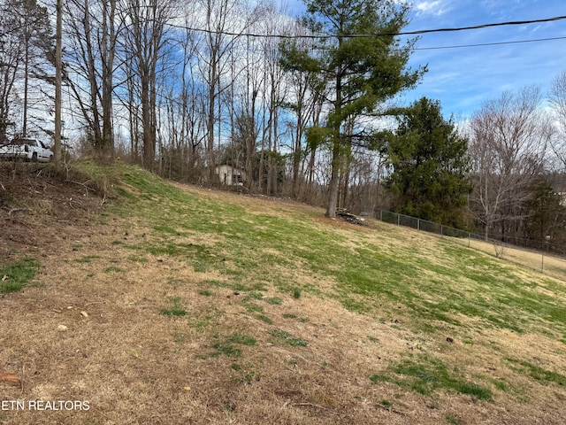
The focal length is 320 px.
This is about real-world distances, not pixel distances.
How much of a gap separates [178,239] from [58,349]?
4.63 meters

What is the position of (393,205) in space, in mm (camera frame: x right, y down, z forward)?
(9684, -583, 28344)

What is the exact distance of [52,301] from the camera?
3619 mm

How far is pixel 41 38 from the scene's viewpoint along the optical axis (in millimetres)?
8734

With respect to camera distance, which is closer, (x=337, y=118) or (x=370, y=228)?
(x=337, y=118)

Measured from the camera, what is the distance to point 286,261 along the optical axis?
7594 mm

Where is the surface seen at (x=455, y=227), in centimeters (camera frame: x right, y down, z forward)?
(1416, 120, 2653)

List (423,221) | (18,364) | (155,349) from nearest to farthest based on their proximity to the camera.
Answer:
(18,364) → (155,349) → (423,221)

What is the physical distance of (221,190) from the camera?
2078 cm

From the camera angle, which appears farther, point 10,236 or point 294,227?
point 294,227

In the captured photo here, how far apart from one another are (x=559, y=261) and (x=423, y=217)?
9.00 meters

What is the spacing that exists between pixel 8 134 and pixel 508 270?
651 inches

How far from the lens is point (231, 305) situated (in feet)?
14.5

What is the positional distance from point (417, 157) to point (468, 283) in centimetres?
1964

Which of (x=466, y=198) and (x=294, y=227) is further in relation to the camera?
(x=466, y=198)

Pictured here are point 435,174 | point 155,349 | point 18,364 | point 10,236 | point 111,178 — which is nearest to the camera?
point 18,364

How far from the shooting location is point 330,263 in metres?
8.37

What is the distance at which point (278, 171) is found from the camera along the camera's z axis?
88.3ft

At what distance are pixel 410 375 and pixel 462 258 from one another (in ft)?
39.1

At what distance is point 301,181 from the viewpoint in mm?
24984

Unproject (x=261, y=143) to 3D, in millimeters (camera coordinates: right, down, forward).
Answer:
(-1731, -5477, 25750)

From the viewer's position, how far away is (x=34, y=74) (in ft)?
31.4

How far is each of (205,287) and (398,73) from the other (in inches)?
494
